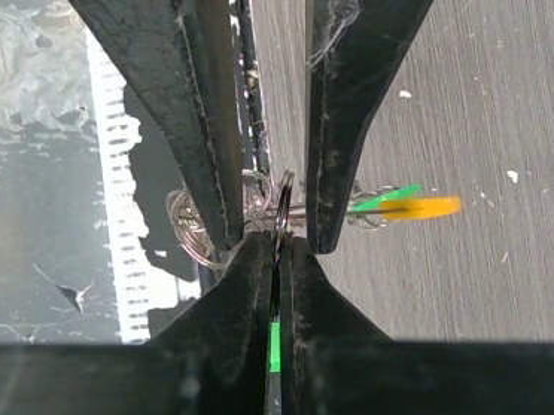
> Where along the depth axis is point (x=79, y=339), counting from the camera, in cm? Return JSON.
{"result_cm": 48.5}
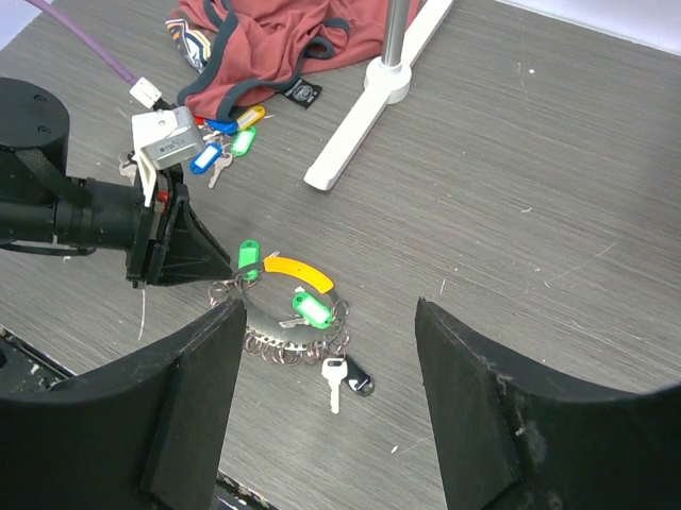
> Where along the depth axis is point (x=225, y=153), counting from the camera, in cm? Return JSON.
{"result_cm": 52.0}
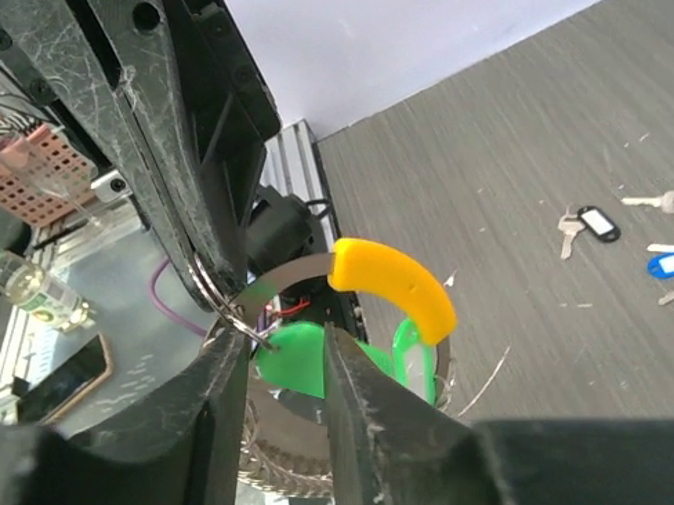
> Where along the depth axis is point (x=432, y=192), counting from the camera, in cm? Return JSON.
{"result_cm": 65.7}
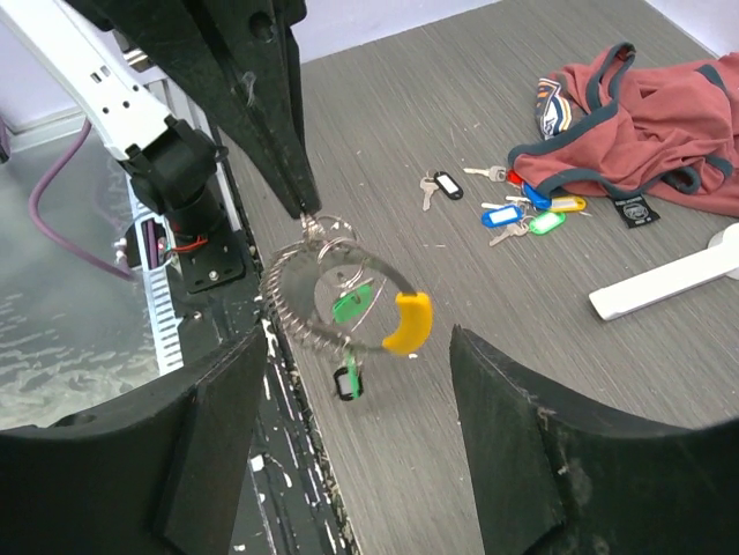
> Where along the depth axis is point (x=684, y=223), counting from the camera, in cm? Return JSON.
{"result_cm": 51.5}
